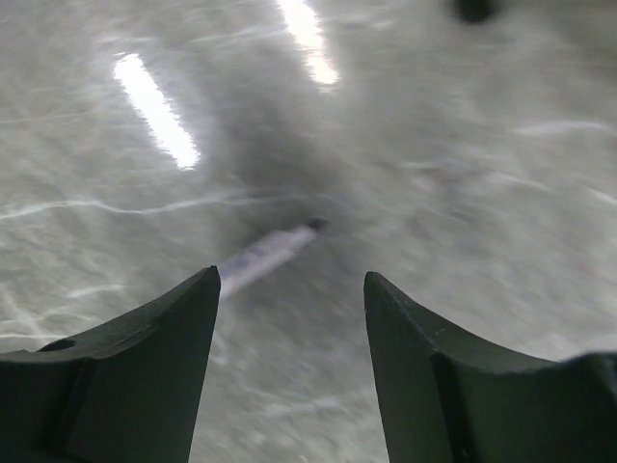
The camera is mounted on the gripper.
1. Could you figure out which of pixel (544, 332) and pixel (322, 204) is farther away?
pixel (544, 332)
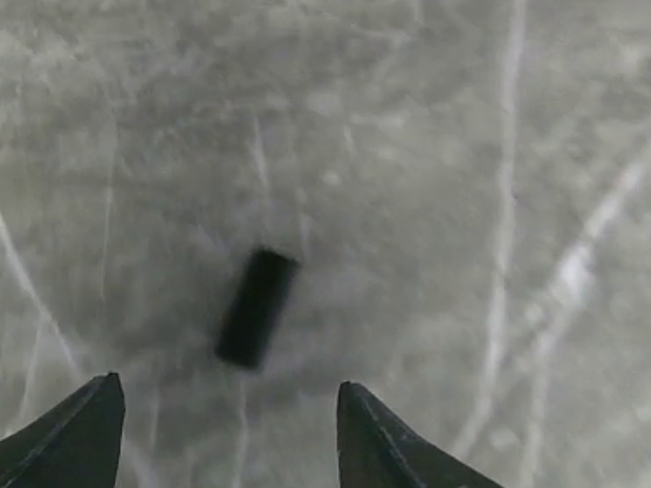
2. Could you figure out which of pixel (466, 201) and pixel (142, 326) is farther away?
pixel (466, 201)
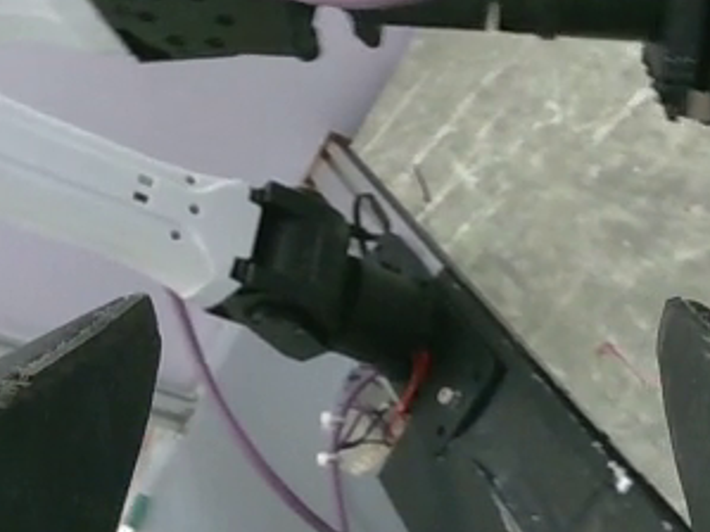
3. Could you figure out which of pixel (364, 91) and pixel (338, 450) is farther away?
pixel (364, 91)
